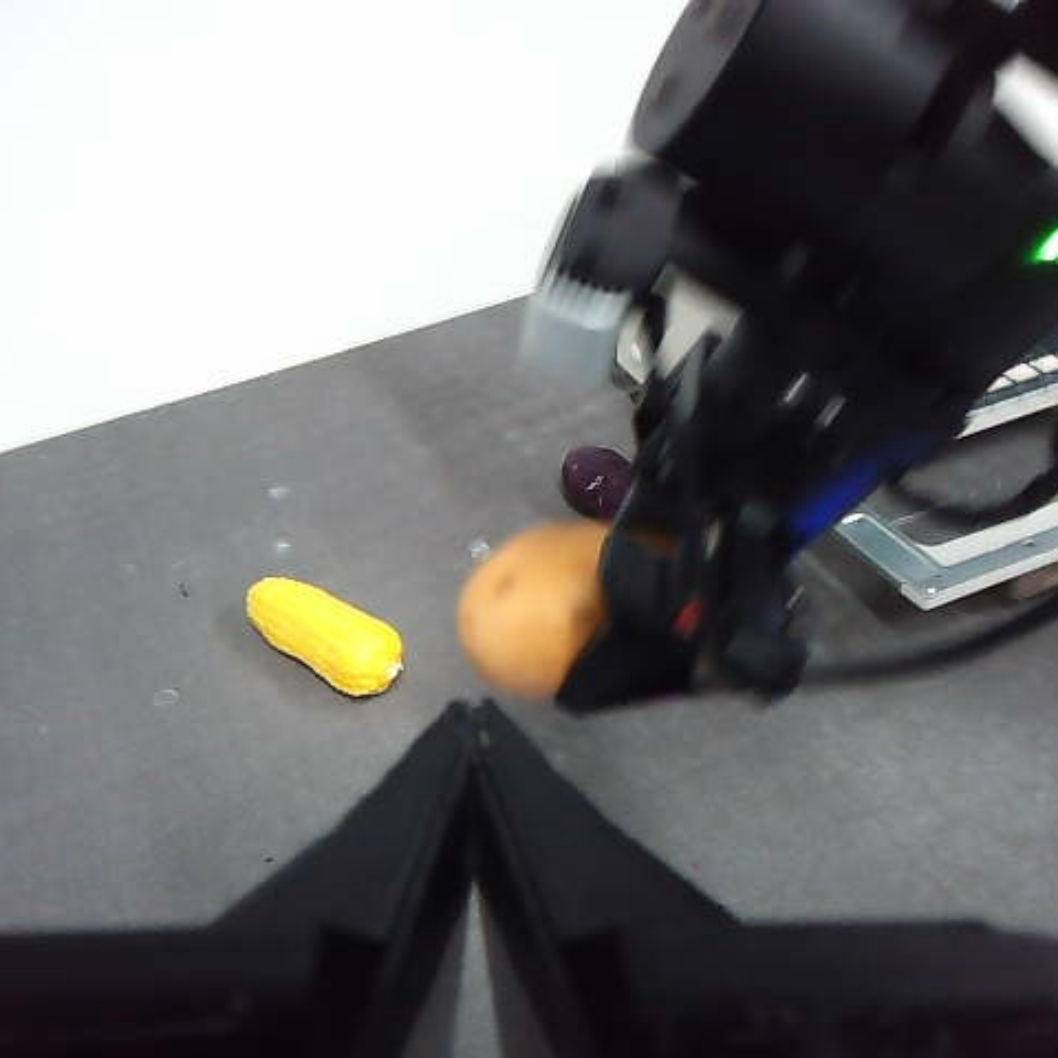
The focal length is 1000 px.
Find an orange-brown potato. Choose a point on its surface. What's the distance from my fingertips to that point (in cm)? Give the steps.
Where the fingertips would meet: at (479, 770), depth ~ 12.3 cm
Orange-brown potato: at (530, 605), depth ~ 33.6 cm
Ahead = object depth - fingertip depth = 33.6 - 12.3 = 21.3 cm
Right of the fingertips ~ 1.9 cm
Down from the fingertips ~ -0.4 cm
Total distance = sqrt(ahead**2 + right**2 + down**2) = sqrt(21.3**2 + 1.9**2 + (-0.4)**2) = 21.4 cm
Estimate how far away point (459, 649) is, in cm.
63.4
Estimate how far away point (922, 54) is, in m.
0.233
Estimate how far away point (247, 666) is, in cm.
64.2
